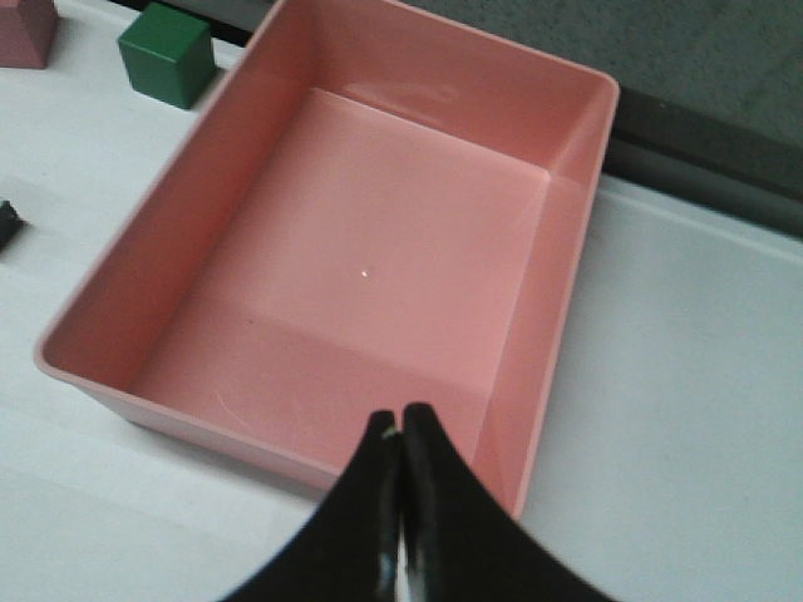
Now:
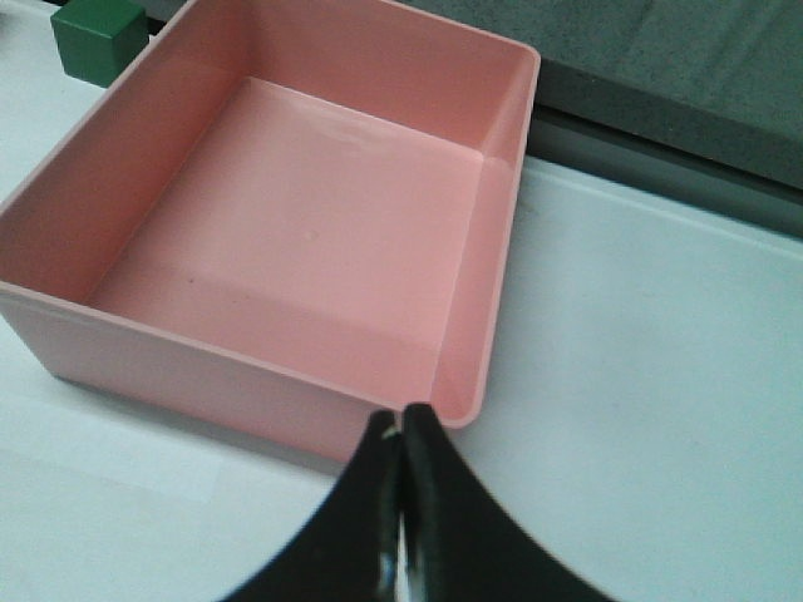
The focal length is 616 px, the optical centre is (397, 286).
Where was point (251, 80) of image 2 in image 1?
[316, 91]
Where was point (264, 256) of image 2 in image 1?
[322, 293]
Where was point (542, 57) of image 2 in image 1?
[622, 86]
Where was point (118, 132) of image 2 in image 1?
[185, 185]
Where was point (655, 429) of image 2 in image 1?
[707, 489]
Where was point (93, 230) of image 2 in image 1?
[161, 279]
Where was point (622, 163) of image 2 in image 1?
[701, 187]
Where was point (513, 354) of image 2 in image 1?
[566, 403]
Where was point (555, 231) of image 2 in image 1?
[621, 263]
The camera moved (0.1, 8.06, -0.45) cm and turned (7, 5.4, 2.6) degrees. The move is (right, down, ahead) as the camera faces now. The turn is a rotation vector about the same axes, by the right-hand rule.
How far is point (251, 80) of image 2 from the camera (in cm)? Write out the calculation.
In image 1: (316, 91)
Lens distortion: small
Without the rotation = (316, 91) rotated by (-7, -5.4, -2.6) degrees = (252, 174)
Disparity in y = 174 − 80 = 94 px
Pixels from centre = 174 − 286 = -112 px
Depth = (focal length × move down − pixels from centre × move ahead) ÷ disparity = (616 × 8.06 − (-112) × (-0.45)) ÷ 94 = (4964.96 − 50.4) ÷ 94 = 4914.56 ÷ 94 = 52.3 cm
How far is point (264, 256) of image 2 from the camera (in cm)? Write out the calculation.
In image 1: (322, 293)
Lens distortion: small
Without the rotation = (322, 293) rotated by (-7, -5.4, -2.6) degrees = (263, 374)
Disparity in y = 374 − 256 = 118 px
Pixels from centre = 374 − 286 = 88 px
Depth = (focal length × move down − pixels from centre × move ahead) ÷ disparity = (616 × 8.06 − 88 × (-0.45)) ÷ 118 = (4964.96 − (-39.6)) ÷ 118 = 5004.56 ÷ 118 = 42.4 cm
